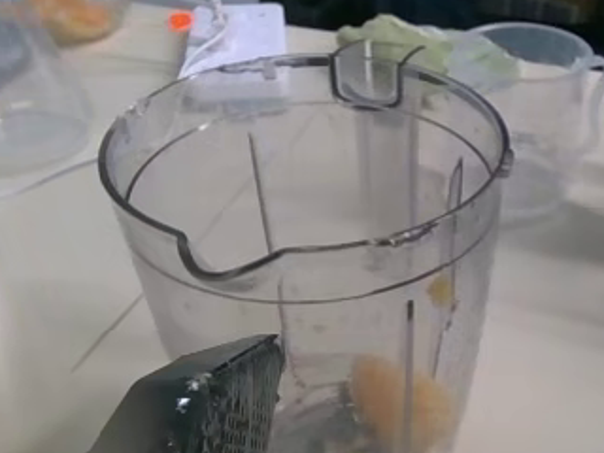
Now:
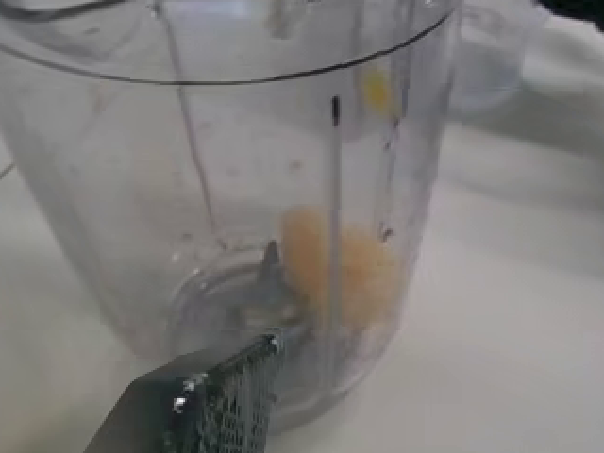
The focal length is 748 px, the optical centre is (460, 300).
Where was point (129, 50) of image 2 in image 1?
[270, 285]
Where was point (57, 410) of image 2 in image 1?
out of view
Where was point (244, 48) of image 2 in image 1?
[347, 277]
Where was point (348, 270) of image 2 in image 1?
[414, 414]
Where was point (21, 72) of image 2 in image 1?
[191, 299]
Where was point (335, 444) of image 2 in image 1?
out of view
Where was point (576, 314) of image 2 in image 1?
out of view
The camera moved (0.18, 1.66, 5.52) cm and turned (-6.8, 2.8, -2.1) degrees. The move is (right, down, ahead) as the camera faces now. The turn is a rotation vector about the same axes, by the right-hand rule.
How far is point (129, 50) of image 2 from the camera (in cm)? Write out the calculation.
In image 1: (270, 285)
Lens distortion: small
Corrected for the turn = (270, 285) rotated by (6.8, -2.8, 2.1) degrees = (231, 187)
Shift in y = 187 − 50 = 137 px
Pixels from centre = 187 − 300 = -113 px
Depth = (focal length × move down − pixels from centre × move ahead) ÷ shift = (748 × 1.66 − (-113) × 5.52) ÷ 137 = (1241.68 − (-623.76)) ÷ 137 = 1865.44 ÷ 137 = 13.6 cm
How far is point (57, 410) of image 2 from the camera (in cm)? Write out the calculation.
In image 1: out of view, so can't triangulate
Depth ≈ 27.3 cm
